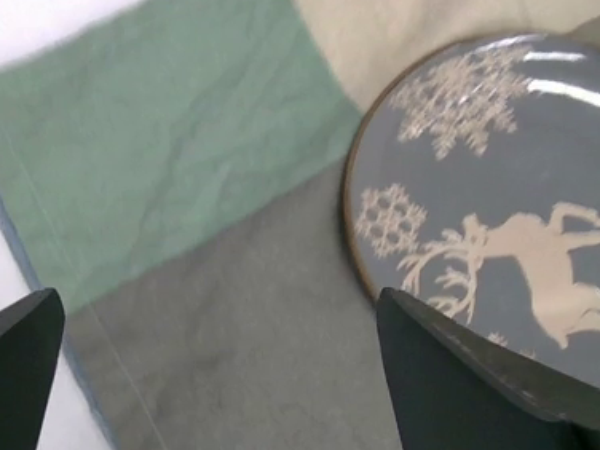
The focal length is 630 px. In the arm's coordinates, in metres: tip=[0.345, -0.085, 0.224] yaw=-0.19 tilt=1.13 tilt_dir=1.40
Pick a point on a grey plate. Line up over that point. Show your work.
Grey plate: pixel (533, 189)
Going straight down, the gripper lands at: (240, 349)
Offset right in the image ≈ 0.167 m
Offset up in the image ≈ 0.088 m
Image right, in the arm's axes = (cos(yaw), sin(yaw)) = (cos(-0.19), sin(-0.19)) = (0.982, -0.189)
Image up, in the arm's axes = (-sin(yaw), cos(yaw)) = (0.189, 0.982)
Move = offset right × image right + offset up × image up = 0.167 × (0.982, -0.189) + 0.088 × (0.189, 0.982) = (0.181, 0.055) m
New position = tip + move = (0.345, -0.085) + (0.181, 0.055) = (0.526, -0.030) m
Length of the move = √(0.181² + 0.055²) = 0.189 m
Lined up before the move (within 0.02 m)? 0.189 ≥ 0.02, so no
